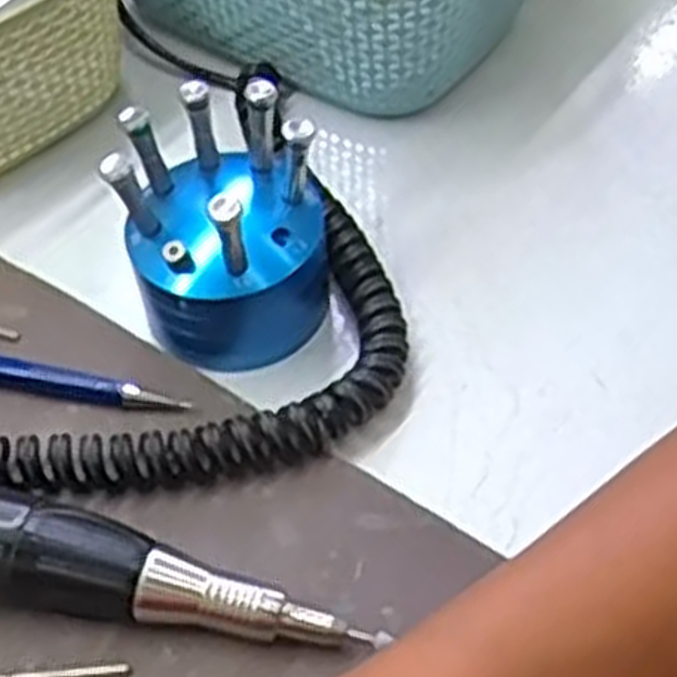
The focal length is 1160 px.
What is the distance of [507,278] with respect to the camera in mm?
372

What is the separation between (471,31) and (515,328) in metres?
0.114

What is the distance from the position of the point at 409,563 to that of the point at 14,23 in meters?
0.206

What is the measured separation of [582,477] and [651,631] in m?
0.105

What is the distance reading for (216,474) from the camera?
33.2 cm

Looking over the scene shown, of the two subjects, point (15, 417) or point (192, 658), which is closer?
point (192, 658)

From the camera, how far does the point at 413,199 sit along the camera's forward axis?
391 millimetres

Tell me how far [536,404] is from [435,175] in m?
0.099

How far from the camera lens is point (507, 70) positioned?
435 mm

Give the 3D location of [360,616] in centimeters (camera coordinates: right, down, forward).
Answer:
(0.6, 7.2, 30.5)

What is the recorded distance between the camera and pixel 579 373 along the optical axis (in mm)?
349

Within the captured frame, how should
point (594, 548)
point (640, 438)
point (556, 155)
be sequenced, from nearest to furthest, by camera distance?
point (594, 548), point (640, 438), point (556, 155)

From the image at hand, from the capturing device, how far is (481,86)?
1.404 feet

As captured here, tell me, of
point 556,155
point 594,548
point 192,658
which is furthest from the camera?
point 556,155

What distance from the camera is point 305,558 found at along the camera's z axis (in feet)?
1.036

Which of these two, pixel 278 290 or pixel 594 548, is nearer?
pixel 594 548

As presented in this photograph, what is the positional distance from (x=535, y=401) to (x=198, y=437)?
0.100 meters

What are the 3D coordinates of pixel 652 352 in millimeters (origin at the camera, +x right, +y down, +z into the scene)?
(97, 4, 352)

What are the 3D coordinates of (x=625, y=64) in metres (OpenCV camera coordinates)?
(0.109, -0.104, 0.428)

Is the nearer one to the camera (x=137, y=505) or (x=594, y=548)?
(x=594, y=548)

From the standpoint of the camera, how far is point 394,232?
0.381 m

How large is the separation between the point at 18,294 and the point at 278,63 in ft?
0.411

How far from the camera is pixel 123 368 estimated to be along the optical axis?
0.351 m
